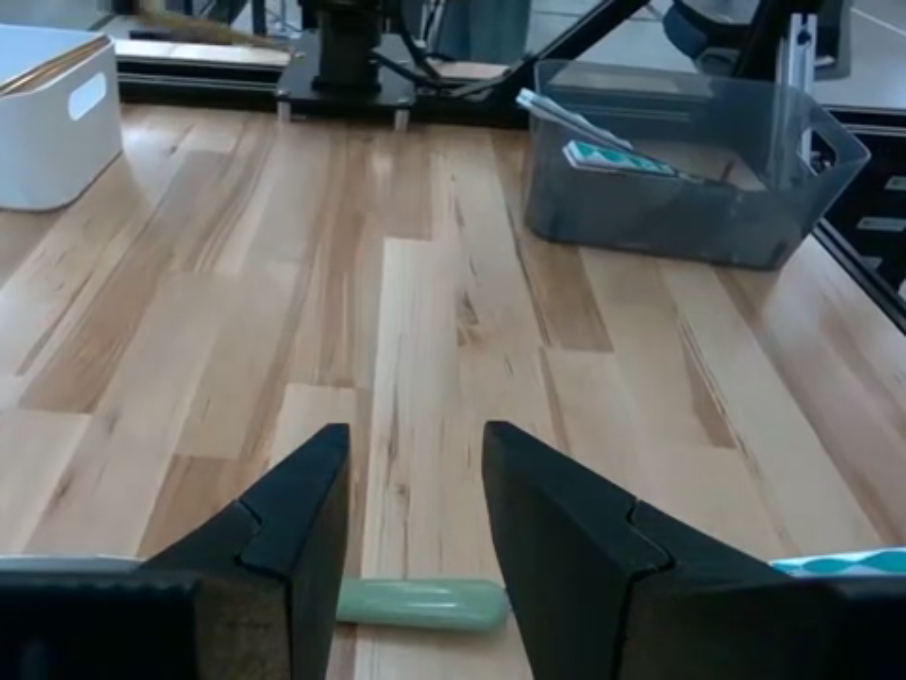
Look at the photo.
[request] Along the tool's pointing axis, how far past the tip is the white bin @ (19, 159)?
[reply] 0.309 meters
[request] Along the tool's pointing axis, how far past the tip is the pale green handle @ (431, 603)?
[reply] 0.079 meters
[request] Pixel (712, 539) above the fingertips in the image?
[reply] no
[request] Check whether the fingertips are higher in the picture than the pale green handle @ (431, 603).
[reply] yes
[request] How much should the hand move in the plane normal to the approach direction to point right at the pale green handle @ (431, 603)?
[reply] right: 0.012 meters, down: 0.108 meters
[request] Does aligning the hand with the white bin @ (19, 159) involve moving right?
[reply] no
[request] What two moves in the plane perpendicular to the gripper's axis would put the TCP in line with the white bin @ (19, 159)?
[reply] left: 0.236 meters, up: 0.035 meters
